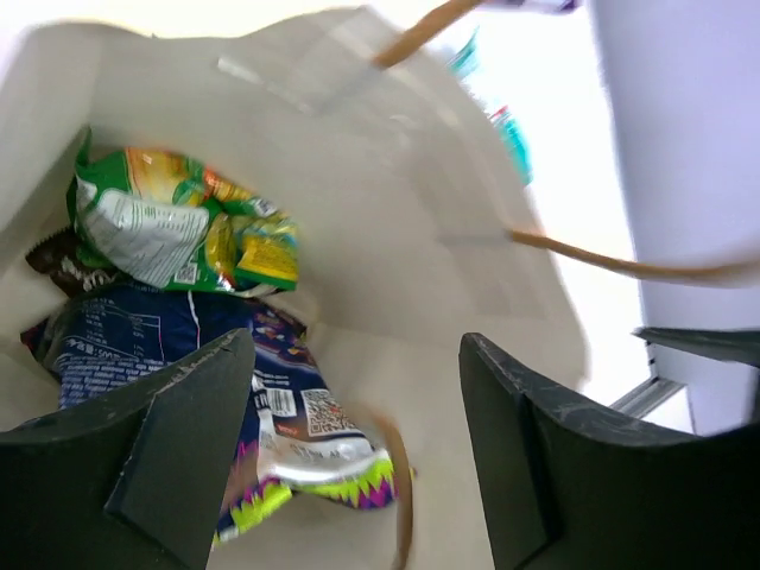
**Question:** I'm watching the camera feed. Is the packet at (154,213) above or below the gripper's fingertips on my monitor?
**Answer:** above

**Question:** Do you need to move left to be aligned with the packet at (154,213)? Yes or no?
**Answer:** yes

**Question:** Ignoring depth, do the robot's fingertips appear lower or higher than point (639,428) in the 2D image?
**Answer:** higher

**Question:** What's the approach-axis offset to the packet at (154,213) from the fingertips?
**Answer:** 96 mm

